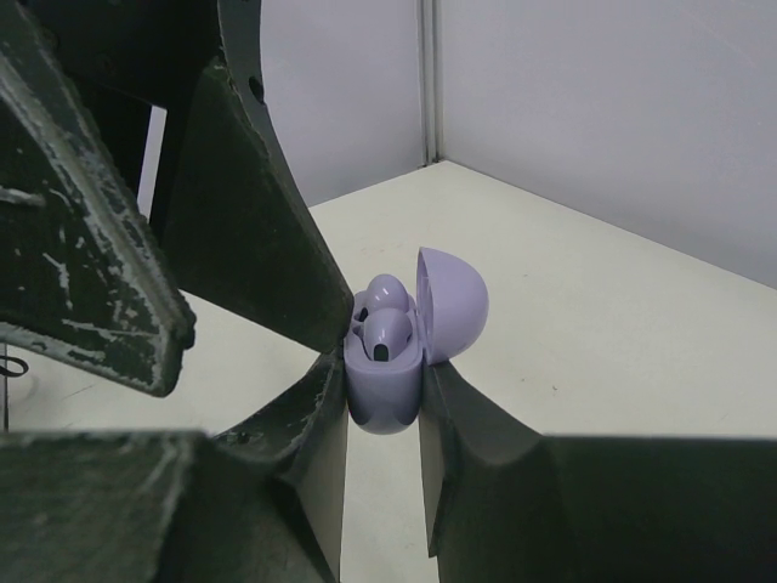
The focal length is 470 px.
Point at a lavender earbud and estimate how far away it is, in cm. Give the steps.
Location: (386, 330)
Edges: (363, 342), (411, 326)
Size in pixels = √((411 - 363)² + (342 - 326)²) = 51 px
Actual size ≈ 1.4 cm
Distance from the camera = focal length × actual size / size in pixels = 470 × 1.4 / 51 = 12.9 cm
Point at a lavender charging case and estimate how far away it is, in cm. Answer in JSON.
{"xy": [449, 316], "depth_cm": 11.2}
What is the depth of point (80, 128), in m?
0.074
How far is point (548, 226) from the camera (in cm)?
64.5
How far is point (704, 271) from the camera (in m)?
0.535
